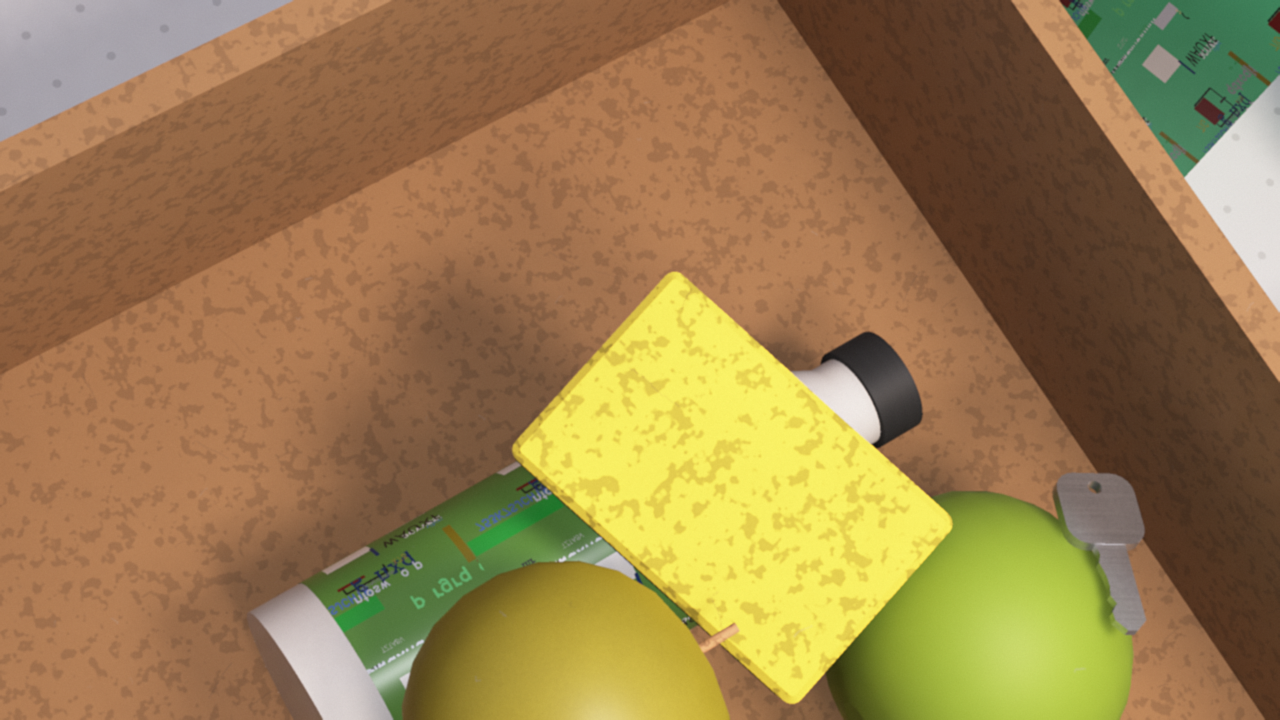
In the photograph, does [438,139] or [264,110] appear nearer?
[264,110]

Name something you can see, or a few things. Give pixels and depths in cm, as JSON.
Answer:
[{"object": "sponge", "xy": [732, 487], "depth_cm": 59.0}]

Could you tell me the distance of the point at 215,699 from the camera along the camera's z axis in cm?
64.9

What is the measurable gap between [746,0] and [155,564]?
0.25m

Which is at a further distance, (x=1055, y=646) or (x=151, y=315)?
(x=151, y=315)

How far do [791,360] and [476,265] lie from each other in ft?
0.31

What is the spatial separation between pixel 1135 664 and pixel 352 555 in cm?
22.9

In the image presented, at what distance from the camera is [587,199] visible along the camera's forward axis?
712mm

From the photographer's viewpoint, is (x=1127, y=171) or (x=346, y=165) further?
(x=346, y=165)

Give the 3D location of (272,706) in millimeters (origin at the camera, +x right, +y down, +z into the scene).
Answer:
(-99, 93, 651)

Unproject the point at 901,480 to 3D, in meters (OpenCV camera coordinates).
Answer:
(0.064, 0.029, 0.592)

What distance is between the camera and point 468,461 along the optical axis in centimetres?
68.1

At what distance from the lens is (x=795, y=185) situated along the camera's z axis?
72.3 cm

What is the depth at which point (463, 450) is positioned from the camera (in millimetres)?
682

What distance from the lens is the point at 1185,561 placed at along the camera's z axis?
687 millimetres

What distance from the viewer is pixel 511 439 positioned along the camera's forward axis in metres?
0.69

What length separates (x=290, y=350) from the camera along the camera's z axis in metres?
0.68

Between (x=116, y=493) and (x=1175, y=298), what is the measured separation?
288mm
